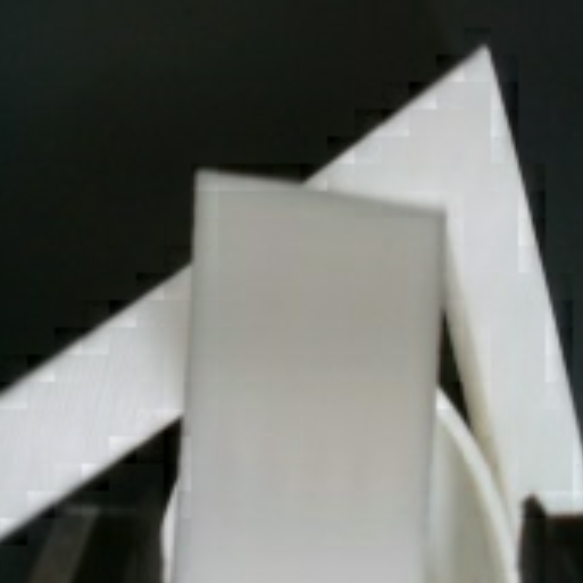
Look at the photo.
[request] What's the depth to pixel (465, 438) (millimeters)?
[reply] 142 millimeters
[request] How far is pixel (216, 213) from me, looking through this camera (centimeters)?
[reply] 7.8 centimeters
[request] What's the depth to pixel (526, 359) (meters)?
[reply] 0.142 meters
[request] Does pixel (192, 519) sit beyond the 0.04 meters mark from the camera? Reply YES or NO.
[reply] YES
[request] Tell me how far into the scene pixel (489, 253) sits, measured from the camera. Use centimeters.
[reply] 14.2 centimeters
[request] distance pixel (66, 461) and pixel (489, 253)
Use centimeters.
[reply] 11.8 centimeters
